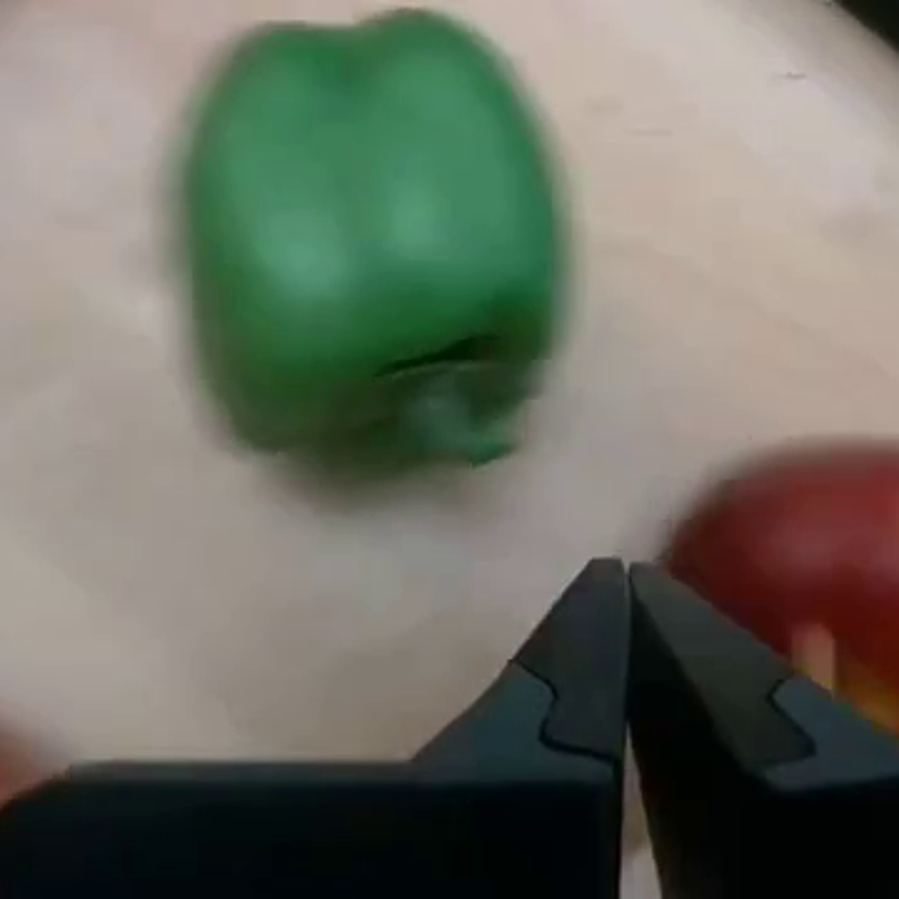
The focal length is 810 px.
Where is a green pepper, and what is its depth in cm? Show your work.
Pixel: (378, 258)
Opposite edges: (183, 235), (563, 235)
Size in the image = 563 - 183 = 380 px
Physical size ≈ 6.5 cm
Depth = focal length · physical size / size in the image = 810 · 6.5 / 380 = 13.9 cm
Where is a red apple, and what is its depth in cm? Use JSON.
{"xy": [865, 548], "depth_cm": 14.5}
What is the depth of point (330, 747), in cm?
17.5
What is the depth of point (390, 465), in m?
0.19
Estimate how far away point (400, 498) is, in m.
0.19
